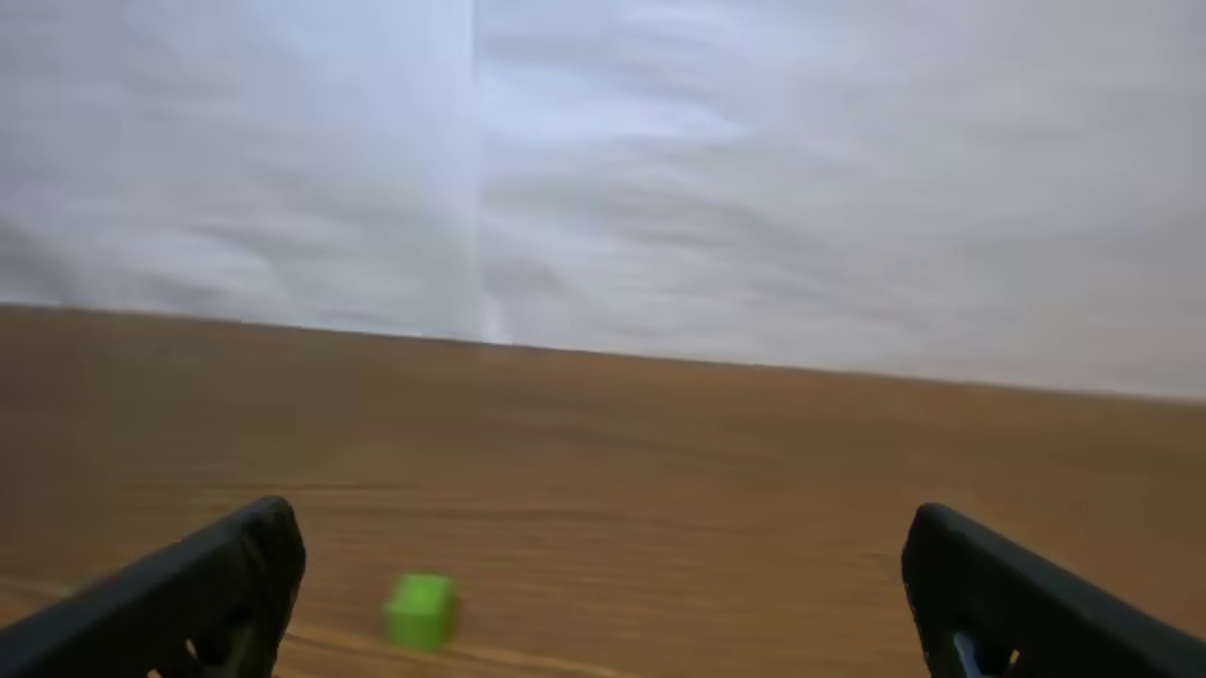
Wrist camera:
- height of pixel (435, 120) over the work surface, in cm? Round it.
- 23 centimeters.
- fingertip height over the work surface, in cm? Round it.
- 21 centimeters.
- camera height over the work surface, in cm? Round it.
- 28 centimeters.
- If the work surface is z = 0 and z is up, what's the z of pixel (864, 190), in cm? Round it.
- 19 centimeters.
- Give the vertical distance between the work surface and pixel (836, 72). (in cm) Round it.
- 28 centimeters.
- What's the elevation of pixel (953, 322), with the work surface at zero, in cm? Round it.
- 6 centimeters.
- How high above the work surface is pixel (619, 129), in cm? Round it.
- 23 centimeters.
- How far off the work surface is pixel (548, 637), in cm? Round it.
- 0 centimeters.
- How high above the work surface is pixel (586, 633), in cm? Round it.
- 0 centimeters.
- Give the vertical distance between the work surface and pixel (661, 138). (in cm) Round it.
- 22 centimeters.
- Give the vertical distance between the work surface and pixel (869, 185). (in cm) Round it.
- 19 centimeters.
